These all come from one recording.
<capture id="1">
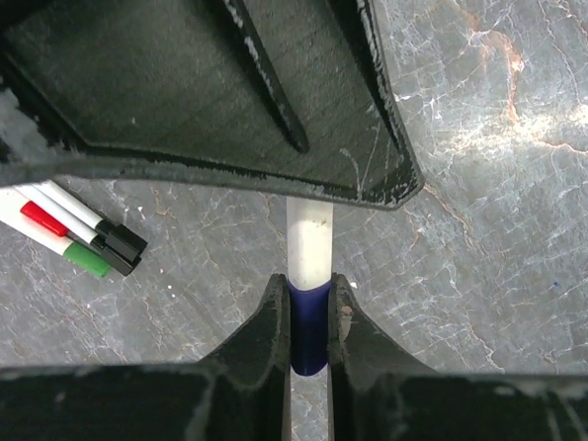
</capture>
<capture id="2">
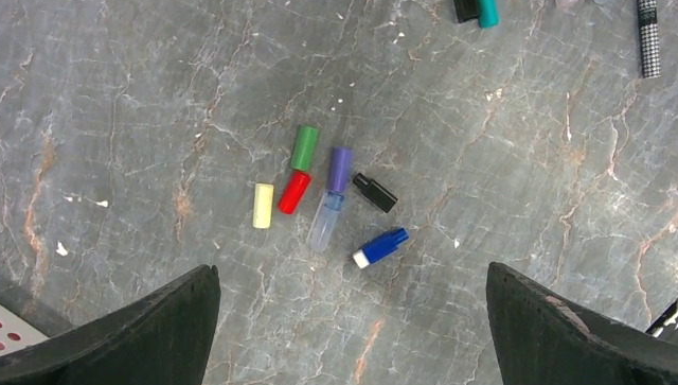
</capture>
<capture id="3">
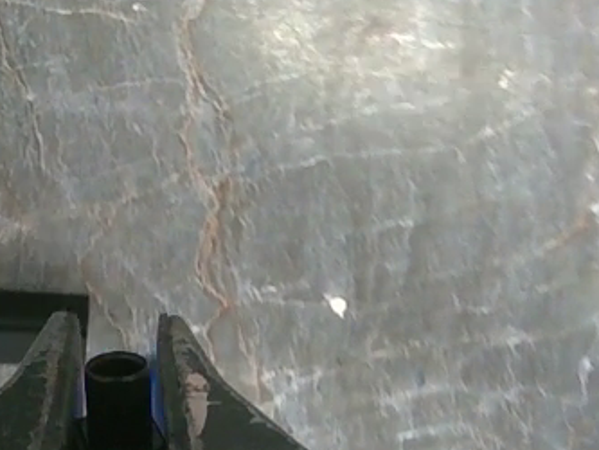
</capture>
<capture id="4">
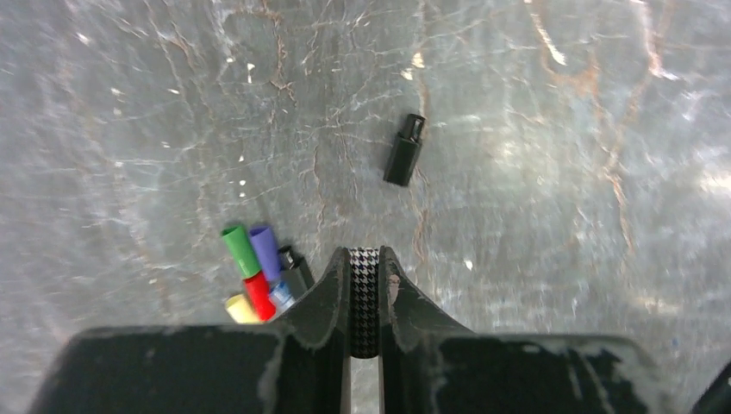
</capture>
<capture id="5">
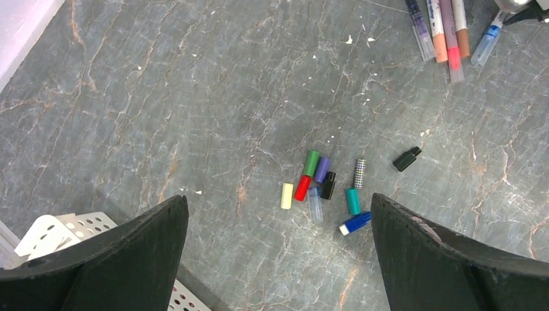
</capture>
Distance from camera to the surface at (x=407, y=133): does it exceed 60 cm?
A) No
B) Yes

A)

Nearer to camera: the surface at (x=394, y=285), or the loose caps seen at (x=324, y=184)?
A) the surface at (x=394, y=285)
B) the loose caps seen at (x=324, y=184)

A)

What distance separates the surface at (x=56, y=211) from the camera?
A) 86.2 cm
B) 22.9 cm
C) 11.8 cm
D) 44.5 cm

D)

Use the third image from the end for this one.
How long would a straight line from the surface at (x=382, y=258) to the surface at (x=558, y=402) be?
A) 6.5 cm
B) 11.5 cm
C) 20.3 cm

A)

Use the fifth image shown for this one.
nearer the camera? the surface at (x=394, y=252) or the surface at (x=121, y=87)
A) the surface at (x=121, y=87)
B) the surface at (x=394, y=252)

B)

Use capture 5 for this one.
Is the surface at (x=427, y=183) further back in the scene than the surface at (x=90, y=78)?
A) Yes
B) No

B)

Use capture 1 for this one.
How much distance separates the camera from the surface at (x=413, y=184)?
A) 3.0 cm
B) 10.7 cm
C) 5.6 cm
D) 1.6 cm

B)

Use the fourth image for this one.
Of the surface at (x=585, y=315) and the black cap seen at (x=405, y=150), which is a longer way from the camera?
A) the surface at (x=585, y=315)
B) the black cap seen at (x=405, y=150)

A)

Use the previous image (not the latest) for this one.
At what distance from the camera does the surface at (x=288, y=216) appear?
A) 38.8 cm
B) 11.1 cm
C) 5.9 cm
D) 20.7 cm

D)

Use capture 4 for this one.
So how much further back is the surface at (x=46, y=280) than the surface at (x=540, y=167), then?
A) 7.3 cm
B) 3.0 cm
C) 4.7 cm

A)

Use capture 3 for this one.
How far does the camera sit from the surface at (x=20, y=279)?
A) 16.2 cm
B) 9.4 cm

A)

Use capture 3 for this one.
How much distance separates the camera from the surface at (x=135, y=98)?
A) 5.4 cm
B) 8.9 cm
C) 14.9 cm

C)

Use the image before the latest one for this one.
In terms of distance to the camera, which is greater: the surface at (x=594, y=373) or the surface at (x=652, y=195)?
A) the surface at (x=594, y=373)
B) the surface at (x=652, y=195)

B)

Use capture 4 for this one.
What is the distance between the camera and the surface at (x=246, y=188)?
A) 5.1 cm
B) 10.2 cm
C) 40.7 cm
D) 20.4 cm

D)

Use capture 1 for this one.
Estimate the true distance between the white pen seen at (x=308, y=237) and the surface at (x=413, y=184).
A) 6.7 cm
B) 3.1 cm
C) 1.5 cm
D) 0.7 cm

B)

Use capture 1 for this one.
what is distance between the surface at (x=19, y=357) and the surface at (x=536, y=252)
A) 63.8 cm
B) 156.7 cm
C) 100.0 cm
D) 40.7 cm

D)

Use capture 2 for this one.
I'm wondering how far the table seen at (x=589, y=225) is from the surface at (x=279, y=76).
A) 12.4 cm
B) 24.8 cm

B)

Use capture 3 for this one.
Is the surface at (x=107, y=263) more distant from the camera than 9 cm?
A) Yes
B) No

A)

